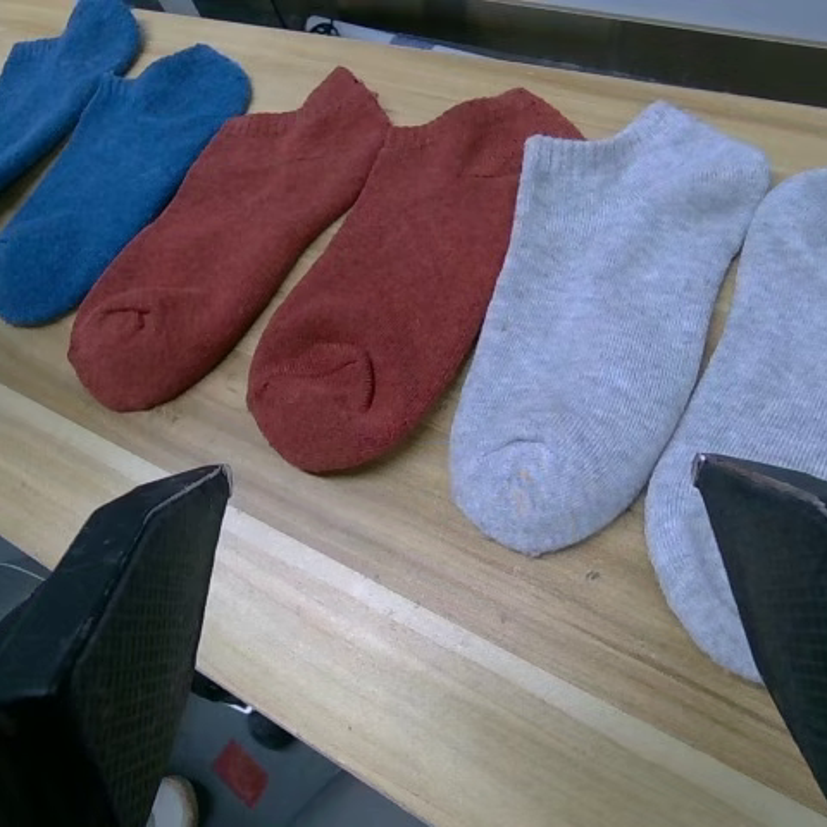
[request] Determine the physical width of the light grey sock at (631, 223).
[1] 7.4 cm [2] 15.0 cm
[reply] [1]
